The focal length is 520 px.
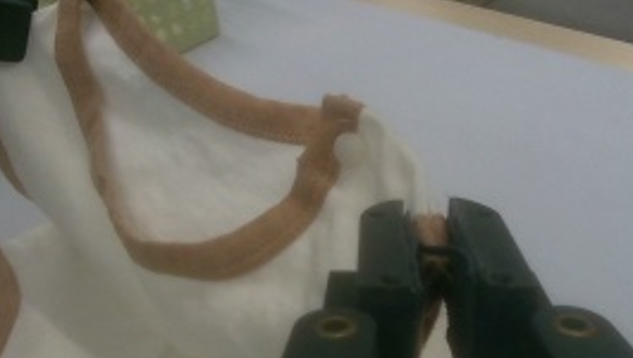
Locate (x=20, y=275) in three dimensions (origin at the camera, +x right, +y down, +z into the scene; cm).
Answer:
(-14.2, 4.7, 26.6)

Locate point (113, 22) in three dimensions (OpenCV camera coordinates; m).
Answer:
(-0.068, -0.053, 0.189)

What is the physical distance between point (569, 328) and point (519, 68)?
364 mm

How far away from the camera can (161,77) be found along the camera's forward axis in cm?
19.0

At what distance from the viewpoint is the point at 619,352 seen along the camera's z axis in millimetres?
58

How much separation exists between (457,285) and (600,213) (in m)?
0.220

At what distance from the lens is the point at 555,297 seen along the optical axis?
0.733 ft

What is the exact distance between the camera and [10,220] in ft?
0.998

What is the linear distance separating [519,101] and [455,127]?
58 mm

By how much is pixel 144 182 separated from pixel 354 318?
136 mm

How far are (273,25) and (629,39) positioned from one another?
6.180 feet

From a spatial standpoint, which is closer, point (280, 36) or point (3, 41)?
point (3, 41)

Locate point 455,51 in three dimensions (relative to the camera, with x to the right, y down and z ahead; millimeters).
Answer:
(114, -104, 418)

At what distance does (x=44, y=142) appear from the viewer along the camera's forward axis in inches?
7.58

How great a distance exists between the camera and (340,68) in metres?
0.409

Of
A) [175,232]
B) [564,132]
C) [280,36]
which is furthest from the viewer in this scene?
[280,36]

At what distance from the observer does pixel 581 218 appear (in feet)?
0.856

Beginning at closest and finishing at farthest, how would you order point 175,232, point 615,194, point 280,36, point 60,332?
point 175,232
point 60,332
point 615,194
point 280,36

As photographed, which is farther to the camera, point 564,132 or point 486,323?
point 564,132

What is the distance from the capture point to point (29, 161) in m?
0.195

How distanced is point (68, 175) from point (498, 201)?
20.5cm

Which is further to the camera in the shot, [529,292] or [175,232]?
[175,232]

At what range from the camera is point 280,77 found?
0.405 metres
